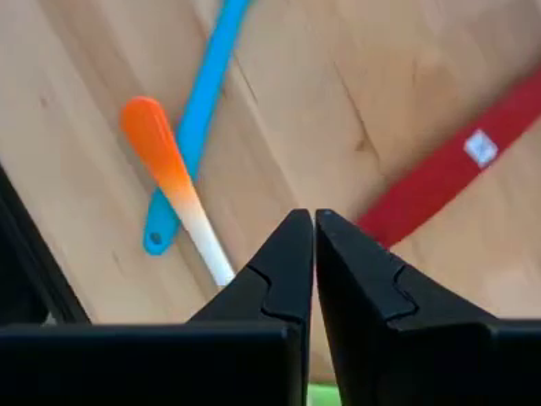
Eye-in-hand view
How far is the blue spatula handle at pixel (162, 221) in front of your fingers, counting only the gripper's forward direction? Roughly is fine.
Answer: 11cm.
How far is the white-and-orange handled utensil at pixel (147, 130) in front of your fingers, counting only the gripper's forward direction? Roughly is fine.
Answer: 11cm.
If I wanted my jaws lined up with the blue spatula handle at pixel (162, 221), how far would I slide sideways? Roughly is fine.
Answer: Left by 7cm.
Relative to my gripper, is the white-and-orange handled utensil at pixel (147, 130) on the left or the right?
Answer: Left.
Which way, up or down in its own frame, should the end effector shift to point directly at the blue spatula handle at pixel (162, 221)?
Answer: Down.
